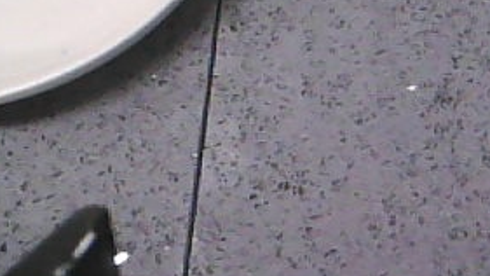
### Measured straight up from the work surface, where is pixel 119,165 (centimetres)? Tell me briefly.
Pixel 119,165 is 0.0 cm above the work surface.

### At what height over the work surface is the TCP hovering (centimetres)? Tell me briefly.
The tool tip's height over the work surface is 14.4 cm.

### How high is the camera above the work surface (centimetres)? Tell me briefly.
The lens's height over the work surface is 25.9 cm.

